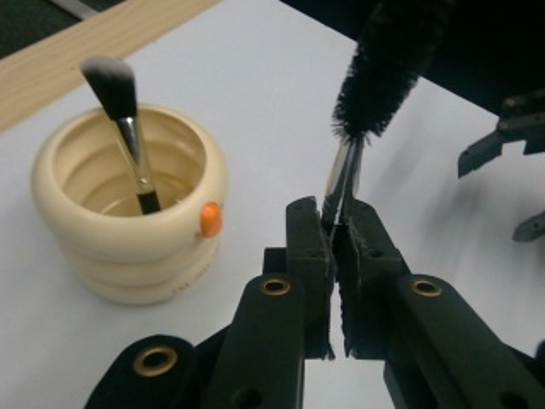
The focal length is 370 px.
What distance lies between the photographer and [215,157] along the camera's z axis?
216 mm

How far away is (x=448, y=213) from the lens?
1.177 ft

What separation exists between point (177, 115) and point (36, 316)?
0.513ft

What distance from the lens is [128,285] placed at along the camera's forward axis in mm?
231

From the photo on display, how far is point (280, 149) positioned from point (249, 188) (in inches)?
2.28

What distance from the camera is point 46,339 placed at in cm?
23.6

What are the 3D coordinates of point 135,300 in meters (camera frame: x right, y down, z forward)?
(-0.089, 0.063, 0.246)

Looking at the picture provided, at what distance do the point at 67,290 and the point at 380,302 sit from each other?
0.790 feet

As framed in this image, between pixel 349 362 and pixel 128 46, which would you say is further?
pixel 128 46

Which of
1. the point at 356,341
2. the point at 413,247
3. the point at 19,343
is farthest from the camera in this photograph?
the point at 413,247

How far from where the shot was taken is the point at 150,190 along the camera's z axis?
9.05 inches

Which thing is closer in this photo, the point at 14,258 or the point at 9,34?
the point at 14,258

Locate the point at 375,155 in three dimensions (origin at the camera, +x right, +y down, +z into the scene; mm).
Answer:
(108, -51, 382)

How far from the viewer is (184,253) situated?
217 millimetres

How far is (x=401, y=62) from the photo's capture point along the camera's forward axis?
7.4cm

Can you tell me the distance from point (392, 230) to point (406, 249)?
0.068 feet

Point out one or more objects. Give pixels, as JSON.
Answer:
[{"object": "cup", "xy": [128, 212]}]

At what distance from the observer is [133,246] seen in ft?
0.616
